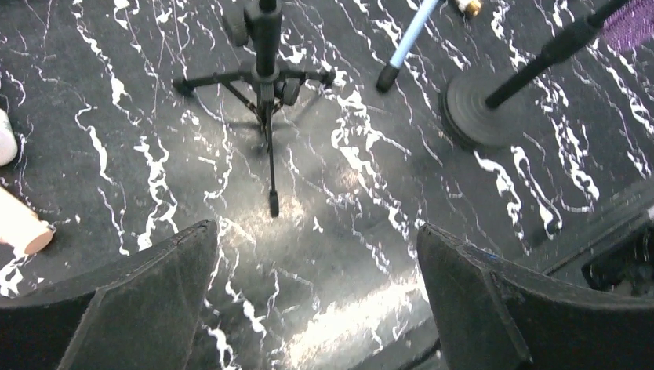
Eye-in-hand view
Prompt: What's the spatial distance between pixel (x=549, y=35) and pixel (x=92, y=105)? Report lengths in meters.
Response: 0.582 meters

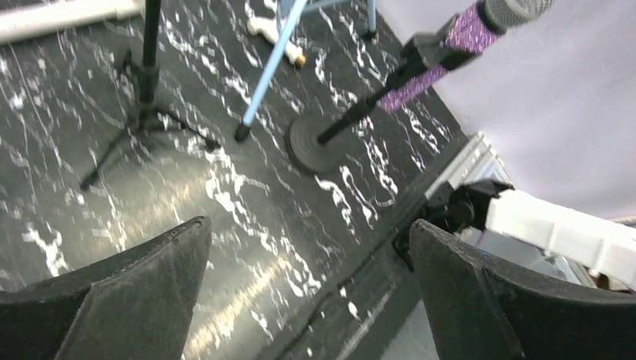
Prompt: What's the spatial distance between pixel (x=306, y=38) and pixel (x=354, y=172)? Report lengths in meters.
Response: 0.259 meters

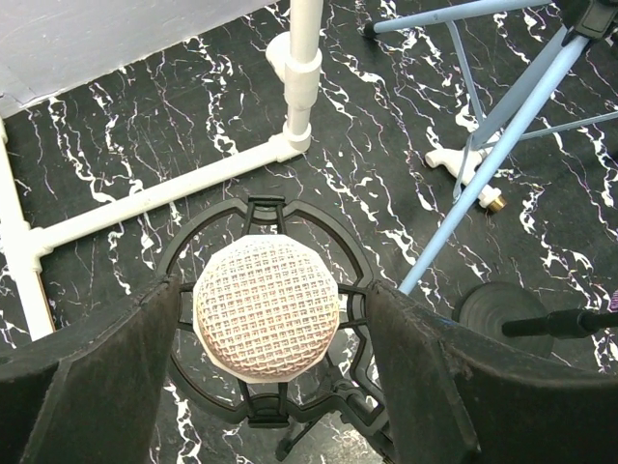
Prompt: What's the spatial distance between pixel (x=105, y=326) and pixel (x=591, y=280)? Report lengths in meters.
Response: 0.569 meters

